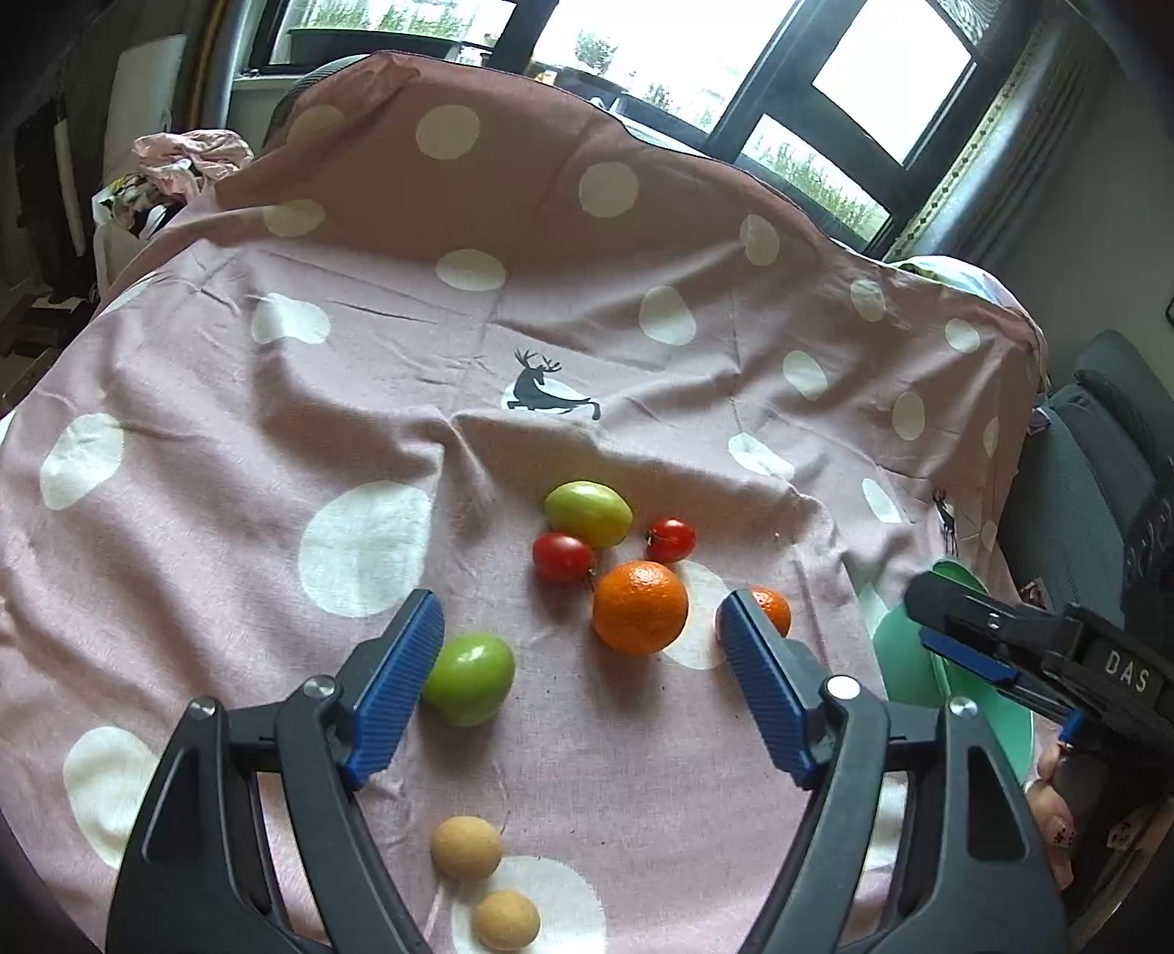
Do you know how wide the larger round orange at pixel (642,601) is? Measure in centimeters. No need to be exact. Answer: approx. 4 centimetres
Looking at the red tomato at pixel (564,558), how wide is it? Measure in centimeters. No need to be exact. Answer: approx. 3 centimetres
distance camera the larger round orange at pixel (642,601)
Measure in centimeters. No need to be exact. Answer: approx. 19 centimetres
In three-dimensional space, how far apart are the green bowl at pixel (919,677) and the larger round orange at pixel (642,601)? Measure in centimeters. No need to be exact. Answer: approx. 19 centimetres
